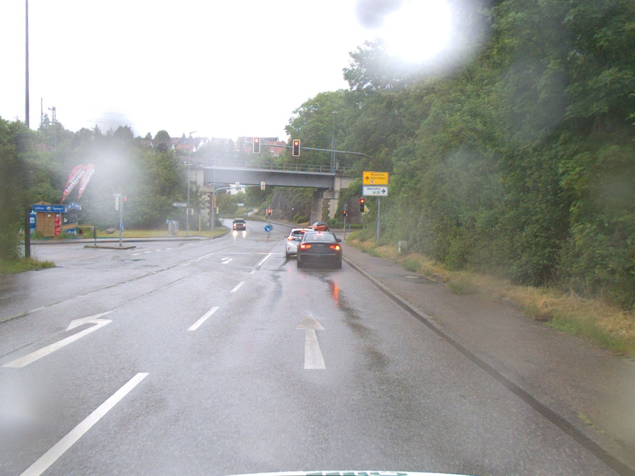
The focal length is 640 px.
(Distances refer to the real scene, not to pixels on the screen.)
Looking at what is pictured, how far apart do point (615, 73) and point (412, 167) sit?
69.9ft

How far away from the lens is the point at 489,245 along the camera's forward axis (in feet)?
59.6

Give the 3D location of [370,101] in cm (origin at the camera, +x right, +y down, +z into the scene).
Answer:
(424, -1047, 5137)

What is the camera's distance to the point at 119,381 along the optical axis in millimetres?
6535

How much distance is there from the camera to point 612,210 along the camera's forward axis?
11.6 meters

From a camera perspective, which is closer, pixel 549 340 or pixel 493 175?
pixel 549 340

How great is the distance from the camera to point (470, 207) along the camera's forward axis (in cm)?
2041

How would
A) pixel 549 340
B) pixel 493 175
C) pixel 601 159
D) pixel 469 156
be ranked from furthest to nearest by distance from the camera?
pixel 469 156 > pixel 493 175 > pixel 601 159 > pixel 549 340

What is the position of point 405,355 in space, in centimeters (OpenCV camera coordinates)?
(109, 139, 800)

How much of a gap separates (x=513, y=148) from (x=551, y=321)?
619cm

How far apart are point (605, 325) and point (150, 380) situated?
6.74 metres

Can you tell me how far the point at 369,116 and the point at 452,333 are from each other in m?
43.9

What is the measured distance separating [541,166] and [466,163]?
635 centimetres

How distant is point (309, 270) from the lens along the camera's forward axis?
2461 cm

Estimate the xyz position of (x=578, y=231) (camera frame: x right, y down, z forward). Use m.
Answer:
(5.57, -0.13, 13.65)

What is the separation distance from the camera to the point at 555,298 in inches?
493

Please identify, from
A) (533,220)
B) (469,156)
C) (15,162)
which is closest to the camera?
(533,220)

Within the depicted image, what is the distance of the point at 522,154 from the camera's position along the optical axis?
15837mm

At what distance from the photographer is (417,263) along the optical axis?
24456 mm

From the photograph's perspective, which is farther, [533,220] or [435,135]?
[435,135]

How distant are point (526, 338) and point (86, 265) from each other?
20.5 metres

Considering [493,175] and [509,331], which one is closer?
[509,331]

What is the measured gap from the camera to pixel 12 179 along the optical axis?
23100mm
